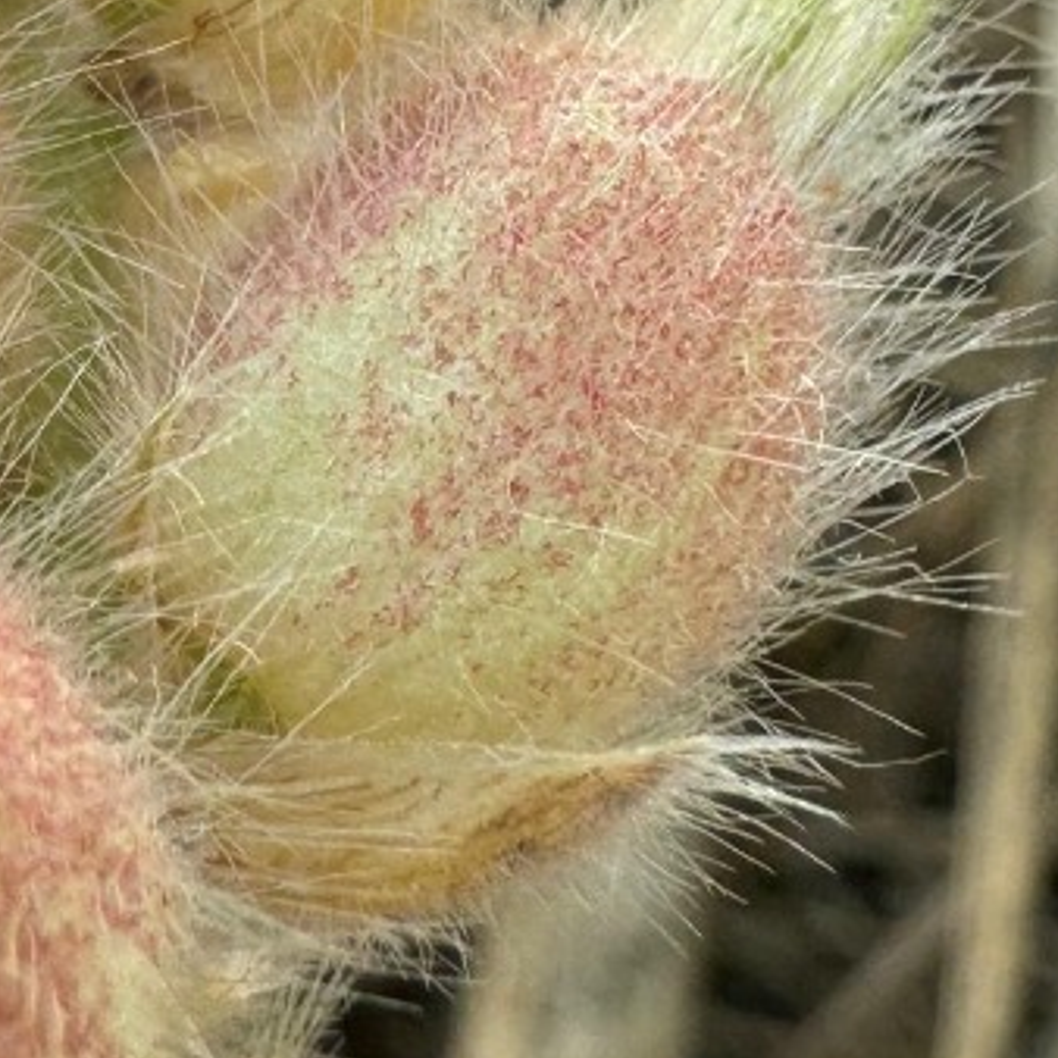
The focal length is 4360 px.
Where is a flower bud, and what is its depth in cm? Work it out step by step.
Position in the image: (486, 467)
Endpoints: (305, 906), (662, 67)
Size in pixels = sqrt((662 - 305)^2 + (906 - 67)^2) = 912 px
Actual size: about 1.5 cm
Depth = focal length * actual size / size in pixels = 4360 * 1.5 / 912 = 7.2 cm
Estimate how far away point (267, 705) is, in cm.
7.5
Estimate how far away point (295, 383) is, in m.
0.07
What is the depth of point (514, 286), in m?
0.07
